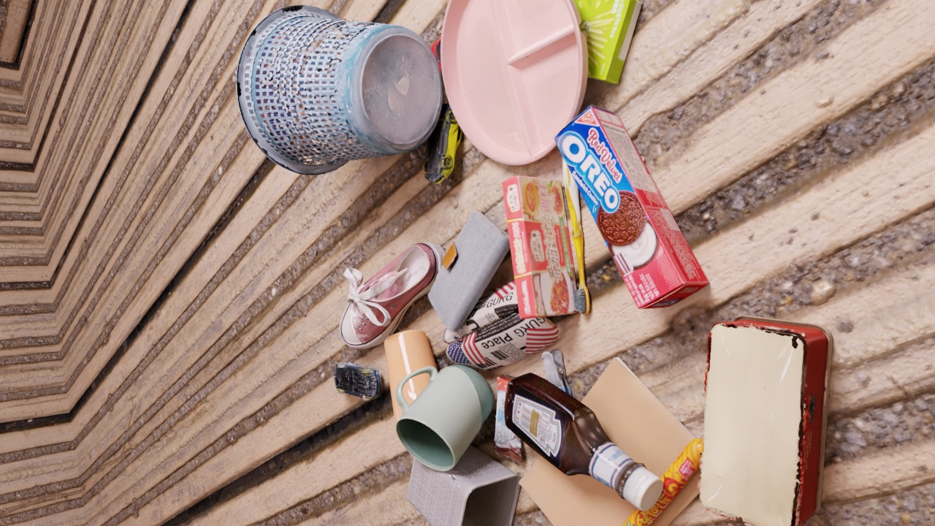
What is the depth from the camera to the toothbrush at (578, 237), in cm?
73.8
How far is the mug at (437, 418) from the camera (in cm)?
80.8
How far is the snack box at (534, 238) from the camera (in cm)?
73.5
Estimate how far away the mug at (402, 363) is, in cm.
90.2
